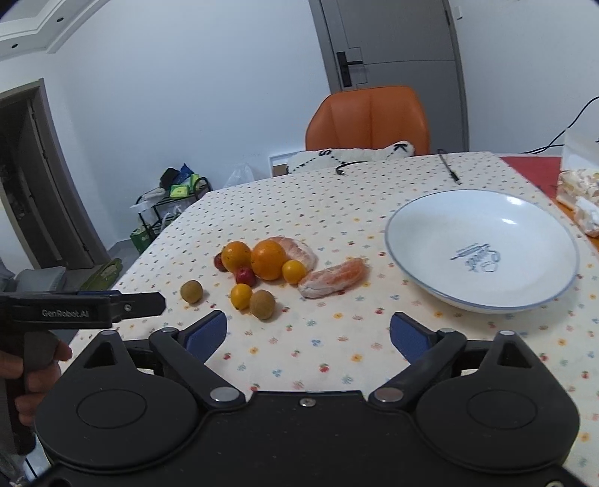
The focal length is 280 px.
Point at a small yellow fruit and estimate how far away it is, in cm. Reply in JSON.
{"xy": [242, 291], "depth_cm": 27.5}
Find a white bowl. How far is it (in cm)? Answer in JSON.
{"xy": [489, 252], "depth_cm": 25.4}
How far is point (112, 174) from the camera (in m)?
2.024
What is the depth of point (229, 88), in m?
1.602
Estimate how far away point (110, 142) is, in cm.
185.8
